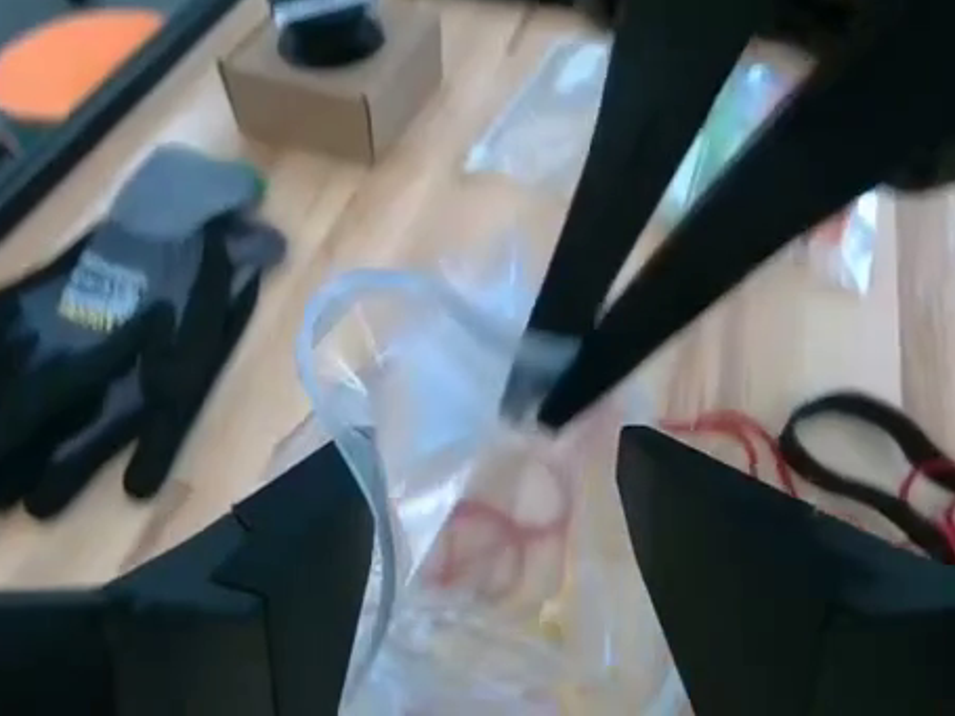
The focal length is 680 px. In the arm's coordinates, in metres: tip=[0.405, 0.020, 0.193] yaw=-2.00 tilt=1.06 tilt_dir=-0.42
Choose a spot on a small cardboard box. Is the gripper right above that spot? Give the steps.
Small cardboard box: at (338, 110)
Spot straight below the gripper: (506, 462)
Error right in the image ≈ -0.077 m
Error up in the image ≈ 0.315 m
Image right, in the arm's axes = (cos(yaw), sin(yaw)) = (cos(-2.00), sin(-2.00)) = (-0.416, -0.909)
Image up, in the arm's axes = (-sin(yaw), cos(yaw)) = (0.909, -0.416)
Move = error right * image right + error up * image up = -0.077 * (-0.416, -0.909) + 0.315 * (0.909, -0.416) = (0.318, -0.061) m
New position = tip + move = (0.405, 0.020) + (0.318, -0.061) = (0.723, -0.041) m
Distance to move = sqrt(0.318^2 + (-0.061)^2) = 0.324 m
Lined up (within 0.02 m)? 0.324 >= 0.02, so no
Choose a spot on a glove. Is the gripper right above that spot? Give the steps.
Glove: at (68, 370)
Spot straight below the gripper: (506, 462)
Error right in the image ≈ -0.193 m
Error up in the image ≈ 0.144 m
Image right, in the arm's axes = (cos(yaw), sin(yaw)) = (cos(-2.00), sin(-2.00)) = (-0.416, -0.909)
Image up, in the arm's axes = (-sin(yaw), cos(yaw)) = (0.909, -0.416)
Move = error right * image right + error up * image up = -0.193 * (-0.416, -0.909) + 0.144 * (0.909, -0.416) = (0.211, 0.116) m
New position = tip + move = (0.405, 0.020) + (0.211, 0.116) = (0.616, 0.136) m
Distance to move = sqrt(0.211^2 + 0.116^2) = 0.241 m
Lined up (within 0.02 m)? 0.241 >= 0.02, so no
